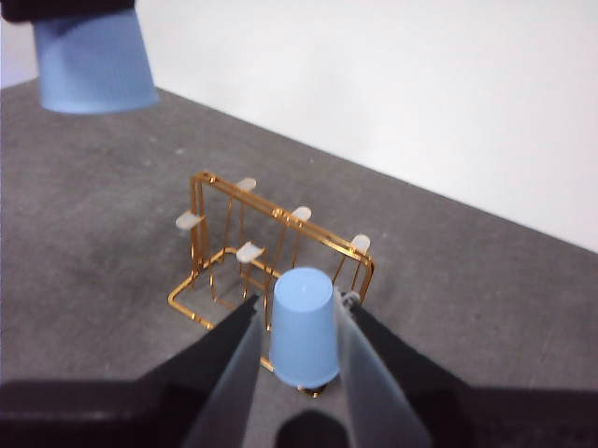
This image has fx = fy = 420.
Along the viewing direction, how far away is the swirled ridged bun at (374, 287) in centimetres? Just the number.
not found

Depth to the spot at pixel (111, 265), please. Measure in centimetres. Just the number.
56.6

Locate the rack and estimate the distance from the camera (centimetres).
(224, 186), 48.7 cm

